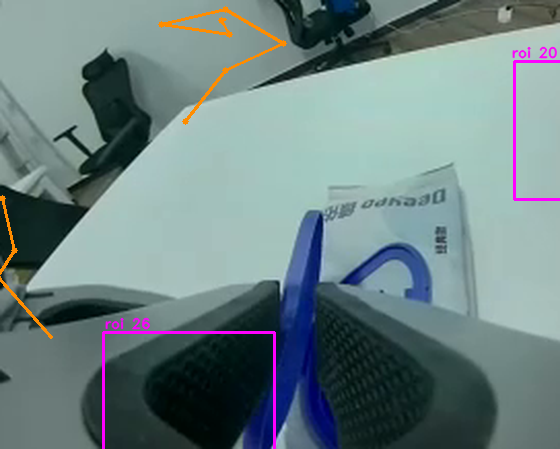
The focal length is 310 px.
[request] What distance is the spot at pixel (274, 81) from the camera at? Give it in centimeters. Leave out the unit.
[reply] 230
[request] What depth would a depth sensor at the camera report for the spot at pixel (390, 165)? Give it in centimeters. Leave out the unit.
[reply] 26
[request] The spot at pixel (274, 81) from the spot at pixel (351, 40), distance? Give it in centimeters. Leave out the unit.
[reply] 70
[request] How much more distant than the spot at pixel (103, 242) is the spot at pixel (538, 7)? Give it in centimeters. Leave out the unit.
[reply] 87
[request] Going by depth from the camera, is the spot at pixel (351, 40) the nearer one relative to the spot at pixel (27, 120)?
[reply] Yep.
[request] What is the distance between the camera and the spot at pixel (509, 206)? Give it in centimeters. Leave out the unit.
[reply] 19
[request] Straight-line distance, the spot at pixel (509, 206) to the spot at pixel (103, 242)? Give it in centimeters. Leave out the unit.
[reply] 47
